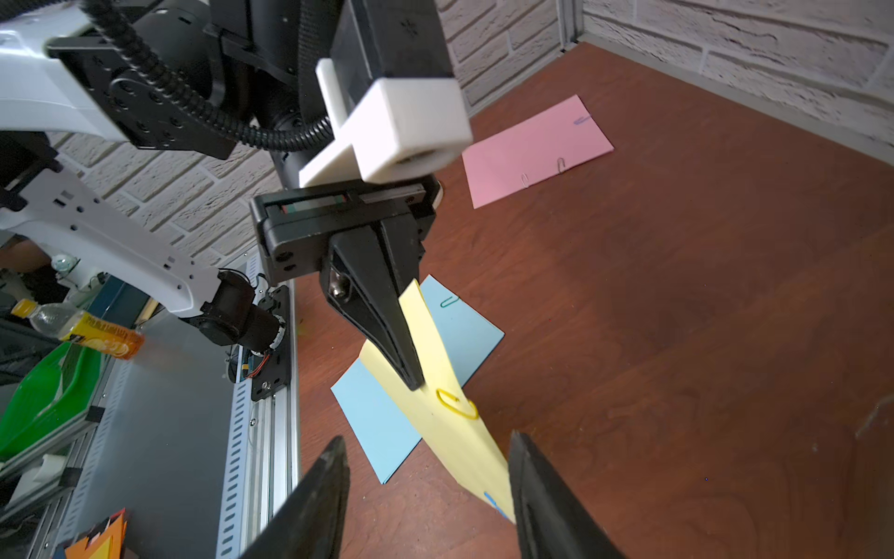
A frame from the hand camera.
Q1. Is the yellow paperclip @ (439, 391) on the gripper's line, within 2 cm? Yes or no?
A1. No

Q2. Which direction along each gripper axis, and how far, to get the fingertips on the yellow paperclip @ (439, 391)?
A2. 0.3 cm to the right, 3.2 cm down, 5.4 cm forward

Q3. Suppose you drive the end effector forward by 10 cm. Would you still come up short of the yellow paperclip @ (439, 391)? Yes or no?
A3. No

